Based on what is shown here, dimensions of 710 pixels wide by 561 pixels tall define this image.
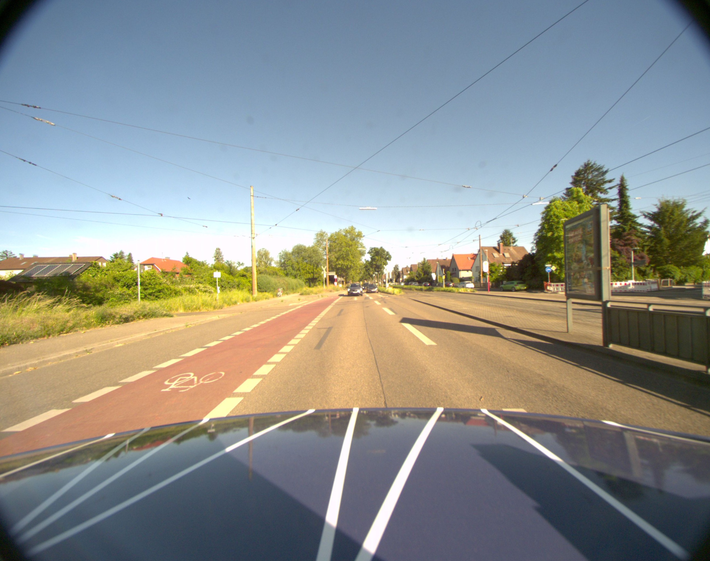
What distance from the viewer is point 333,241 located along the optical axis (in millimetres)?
71449

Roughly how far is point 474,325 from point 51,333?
13433mm

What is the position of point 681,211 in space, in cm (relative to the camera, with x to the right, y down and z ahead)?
(4484, -987, 3434)

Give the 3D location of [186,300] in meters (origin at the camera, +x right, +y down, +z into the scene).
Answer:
(-11.73, 1.16, 17.27)

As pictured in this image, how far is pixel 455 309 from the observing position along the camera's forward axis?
13.1 meters

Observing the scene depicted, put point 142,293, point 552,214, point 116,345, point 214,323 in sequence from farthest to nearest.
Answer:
point 552,214
point 142,293
point 214,323
point 116,345

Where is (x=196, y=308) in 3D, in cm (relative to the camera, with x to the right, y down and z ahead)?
(-989, 152, 1543)

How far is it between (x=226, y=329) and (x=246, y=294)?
13.3m

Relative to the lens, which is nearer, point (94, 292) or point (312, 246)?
point (94, 292)

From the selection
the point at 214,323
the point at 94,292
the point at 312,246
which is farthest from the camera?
the point at 312,246

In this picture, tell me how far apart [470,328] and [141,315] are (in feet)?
42.0

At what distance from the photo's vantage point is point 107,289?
15.3 m

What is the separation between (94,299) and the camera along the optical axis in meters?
14.1

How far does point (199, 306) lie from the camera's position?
620 inches

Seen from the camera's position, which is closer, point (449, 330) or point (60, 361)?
point (60, 361)

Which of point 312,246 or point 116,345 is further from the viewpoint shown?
point 312,246

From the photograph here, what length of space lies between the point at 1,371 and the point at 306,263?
159 feet

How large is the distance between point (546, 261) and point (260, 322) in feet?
113

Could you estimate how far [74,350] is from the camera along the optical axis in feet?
21.5

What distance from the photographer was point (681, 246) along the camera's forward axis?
3430cm

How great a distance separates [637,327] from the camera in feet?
14.5

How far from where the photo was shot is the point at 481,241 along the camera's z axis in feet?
161

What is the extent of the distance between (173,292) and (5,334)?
12.8 metres
